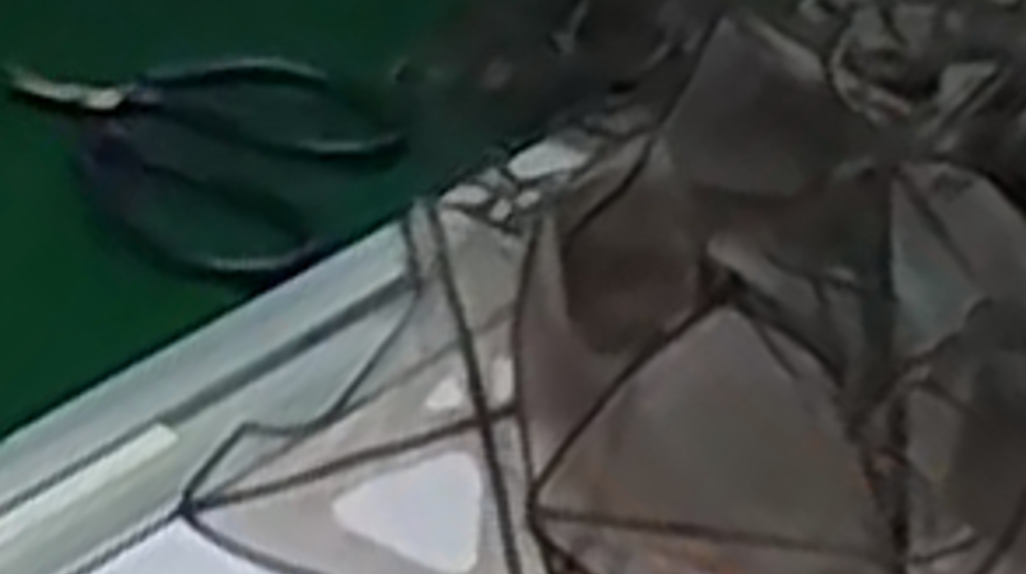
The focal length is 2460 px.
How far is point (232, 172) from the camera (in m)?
0.645
